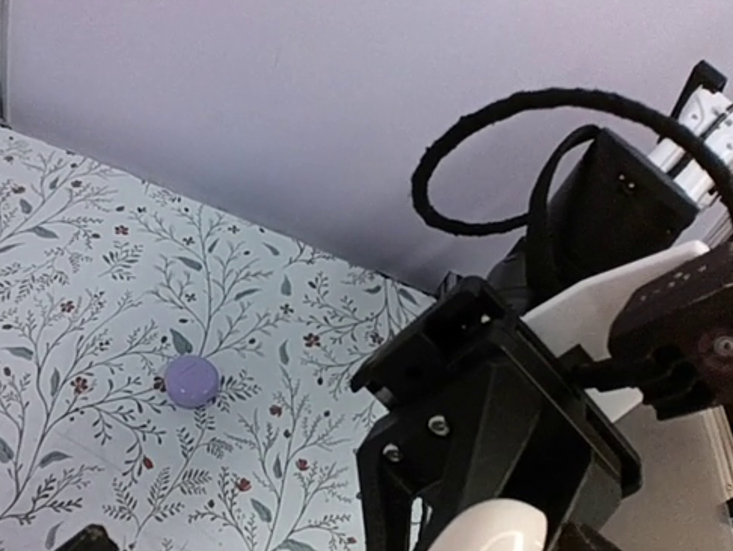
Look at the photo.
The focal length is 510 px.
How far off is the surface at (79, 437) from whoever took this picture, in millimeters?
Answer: Its depth is about 353 millimeters.
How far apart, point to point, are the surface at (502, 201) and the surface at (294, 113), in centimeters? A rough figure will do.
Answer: They're about 27 centimeters apart.
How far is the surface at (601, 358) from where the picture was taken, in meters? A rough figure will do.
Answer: It's about 0.15 meters away.
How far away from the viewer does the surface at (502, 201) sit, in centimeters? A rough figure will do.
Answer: I'd estimate 62 centimeters.
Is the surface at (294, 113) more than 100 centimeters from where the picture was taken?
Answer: No
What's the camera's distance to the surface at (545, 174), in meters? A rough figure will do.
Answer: 0.21 meters, roughly.
